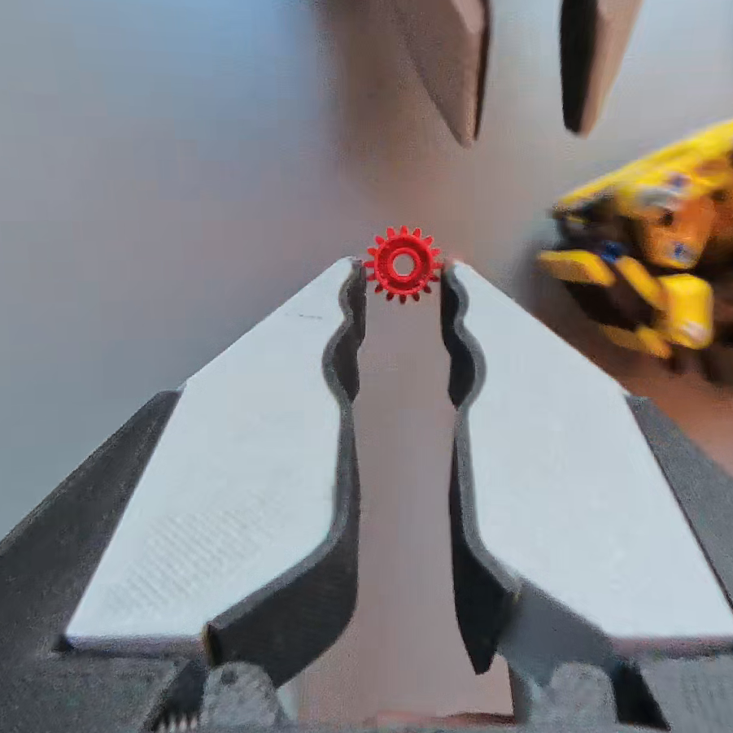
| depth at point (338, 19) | 0.19 meters. |
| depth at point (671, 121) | 0.19 meters. |
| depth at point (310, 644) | 0.07 meters. |
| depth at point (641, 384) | 0.19 meters. |
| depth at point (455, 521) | 0.08 meters. |
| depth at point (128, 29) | 0.19 meters. |
